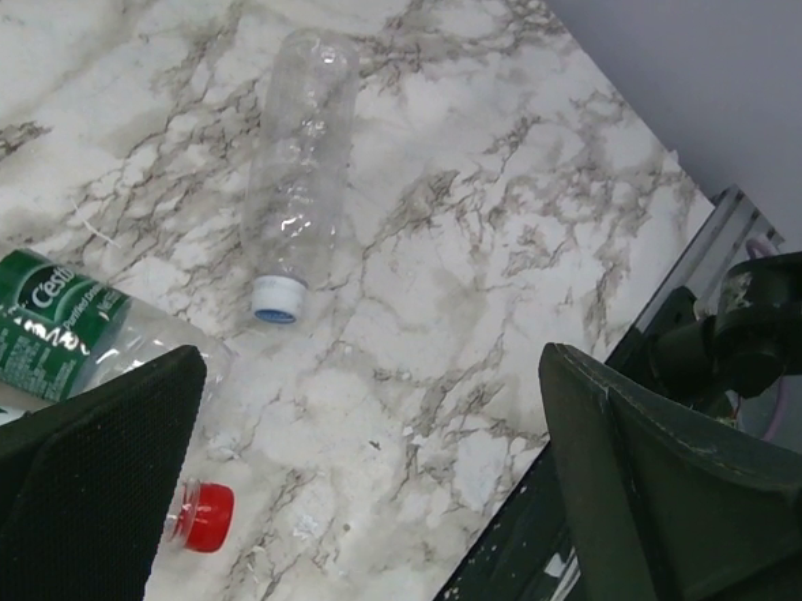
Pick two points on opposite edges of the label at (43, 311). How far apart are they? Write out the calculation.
Real size ≈ 5.9 cm
Endpoints: (11, 385), (64, 267)
Size in the image = √((64 − 11)² + (385 − 267)²) = 129 px
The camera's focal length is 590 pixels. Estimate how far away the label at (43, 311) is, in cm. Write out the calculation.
Distance = focal length × real size / size in the image = 590 × 5.9 / 129 = 27.0 cm
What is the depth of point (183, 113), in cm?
41.2
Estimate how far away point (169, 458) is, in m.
0.12
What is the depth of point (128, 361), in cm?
28.1
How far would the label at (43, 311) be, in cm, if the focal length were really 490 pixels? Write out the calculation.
Distance = focal length × real size / size in the image = 490 × 5.9 / 129 = 22.4 cm
